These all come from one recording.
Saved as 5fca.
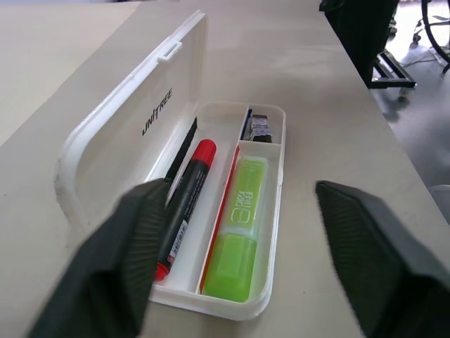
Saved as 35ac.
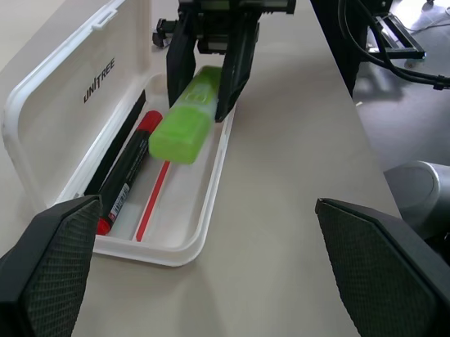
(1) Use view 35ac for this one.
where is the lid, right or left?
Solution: left
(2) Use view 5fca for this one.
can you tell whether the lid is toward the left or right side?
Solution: left
